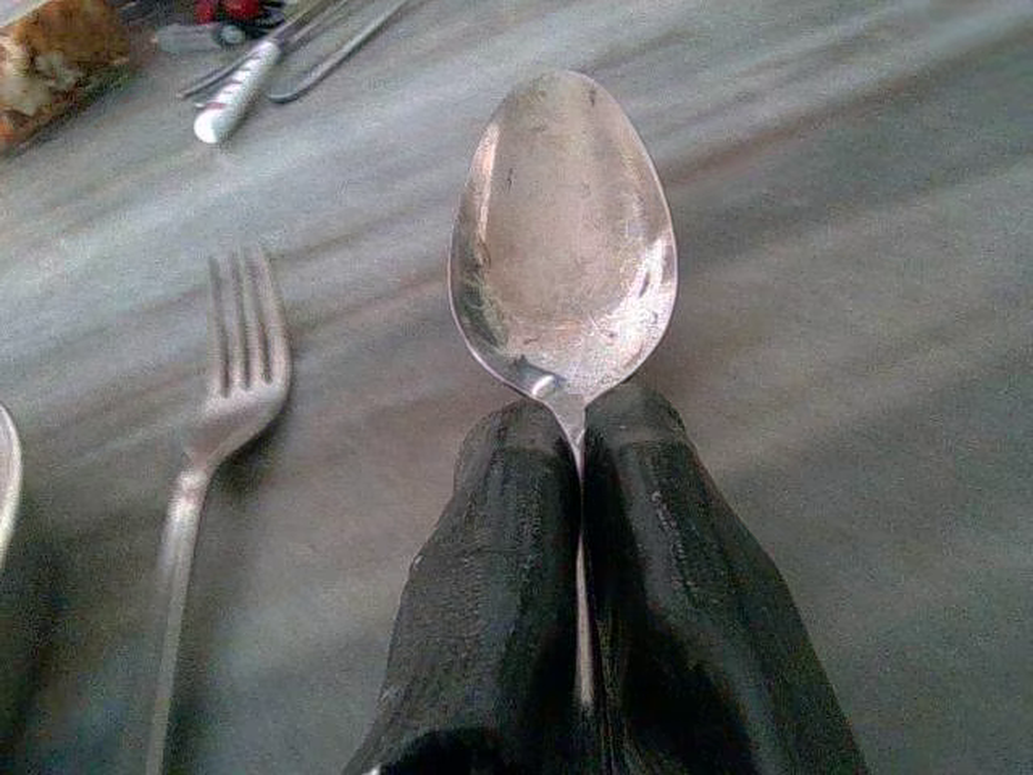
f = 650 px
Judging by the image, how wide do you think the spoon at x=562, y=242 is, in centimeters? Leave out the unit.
4.3
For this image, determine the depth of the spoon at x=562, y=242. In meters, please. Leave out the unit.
0.116
